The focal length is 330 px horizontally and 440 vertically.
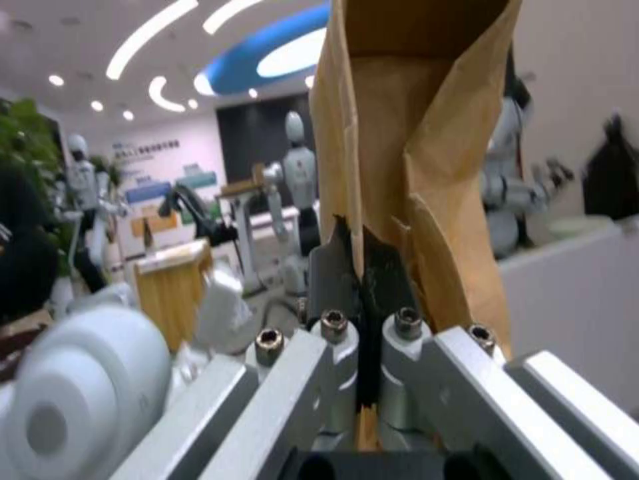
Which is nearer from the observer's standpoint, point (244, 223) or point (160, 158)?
point (244, 223)

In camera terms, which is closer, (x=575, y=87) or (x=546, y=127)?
(x=575, y=87)

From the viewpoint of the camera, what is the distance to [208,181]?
614.0 centimetres

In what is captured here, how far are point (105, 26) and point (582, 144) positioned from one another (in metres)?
5.106

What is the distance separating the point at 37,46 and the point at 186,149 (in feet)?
8.213

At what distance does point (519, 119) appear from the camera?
4.035 feet

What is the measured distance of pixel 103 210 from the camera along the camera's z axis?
3064 mm

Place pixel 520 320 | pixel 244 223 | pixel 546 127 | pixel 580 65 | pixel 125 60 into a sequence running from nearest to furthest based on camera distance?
pixel 520 320
pixel 580 65
pixel 546 127
pixel 244 223
pixel 125 60

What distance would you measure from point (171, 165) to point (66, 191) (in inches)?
135.61

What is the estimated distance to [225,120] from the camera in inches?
247.10

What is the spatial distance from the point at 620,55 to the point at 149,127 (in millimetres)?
6657

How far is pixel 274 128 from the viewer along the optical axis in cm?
627.7

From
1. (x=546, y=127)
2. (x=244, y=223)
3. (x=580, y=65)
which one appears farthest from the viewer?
(x=244, y=223)

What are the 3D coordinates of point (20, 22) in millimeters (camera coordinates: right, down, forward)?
(-3495, -1916, 3781)

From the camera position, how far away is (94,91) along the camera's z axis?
5172 mm

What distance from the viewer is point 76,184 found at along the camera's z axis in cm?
297.6

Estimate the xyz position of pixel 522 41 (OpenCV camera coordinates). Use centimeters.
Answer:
(129.9, -95.3, 204.8)

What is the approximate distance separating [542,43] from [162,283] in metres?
2.496

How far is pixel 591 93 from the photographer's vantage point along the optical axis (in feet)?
5.556

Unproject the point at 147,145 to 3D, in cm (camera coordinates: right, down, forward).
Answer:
(-330.5, -136.7, 617.9)

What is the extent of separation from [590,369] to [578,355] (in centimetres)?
5.5

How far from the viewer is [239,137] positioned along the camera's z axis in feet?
20.636

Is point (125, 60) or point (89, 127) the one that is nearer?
point (125, 60)
